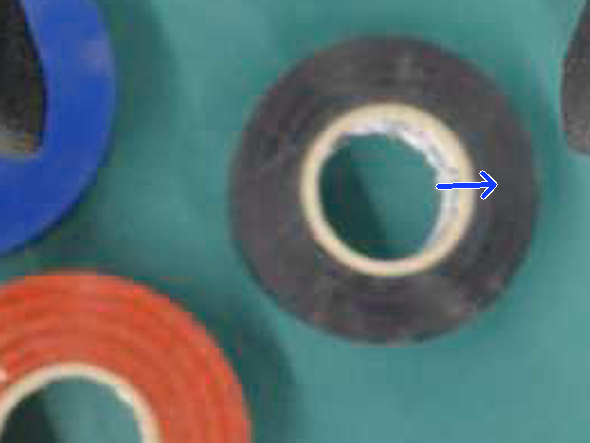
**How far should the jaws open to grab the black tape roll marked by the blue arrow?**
approx. 68mm

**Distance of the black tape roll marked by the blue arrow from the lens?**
approx. 319mm

